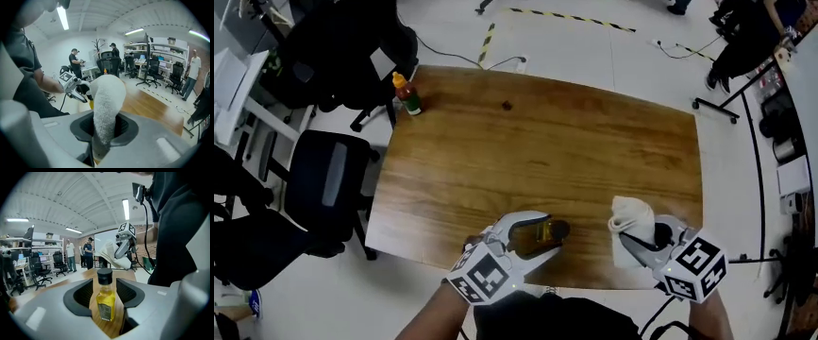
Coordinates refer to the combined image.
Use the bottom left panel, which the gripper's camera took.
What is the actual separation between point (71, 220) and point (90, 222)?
3.783ft

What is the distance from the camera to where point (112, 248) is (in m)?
0.20

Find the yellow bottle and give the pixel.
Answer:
(106, 298)

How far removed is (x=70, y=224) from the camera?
253.6 cm

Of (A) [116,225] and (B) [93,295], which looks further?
(A) [116,225]

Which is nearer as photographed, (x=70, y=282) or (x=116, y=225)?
(x=70, y=282)

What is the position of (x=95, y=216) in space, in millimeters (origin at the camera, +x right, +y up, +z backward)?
(-479, 2089, -2298)

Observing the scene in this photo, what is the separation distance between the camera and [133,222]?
7.979ft

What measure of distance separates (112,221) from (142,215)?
182.2 cm

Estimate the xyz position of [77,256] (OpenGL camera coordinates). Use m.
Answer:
(-2.653, -0.180, -4.432)

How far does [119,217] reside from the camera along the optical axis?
7.755 feet

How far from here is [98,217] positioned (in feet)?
7.80

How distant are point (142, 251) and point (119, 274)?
2696 mm

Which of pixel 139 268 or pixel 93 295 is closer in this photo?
pixel 93 295

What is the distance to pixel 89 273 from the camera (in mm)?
540

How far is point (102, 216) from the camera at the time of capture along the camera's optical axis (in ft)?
7.58

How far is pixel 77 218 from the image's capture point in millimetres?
2170

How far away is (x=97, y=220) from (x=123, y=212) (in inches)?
58.67
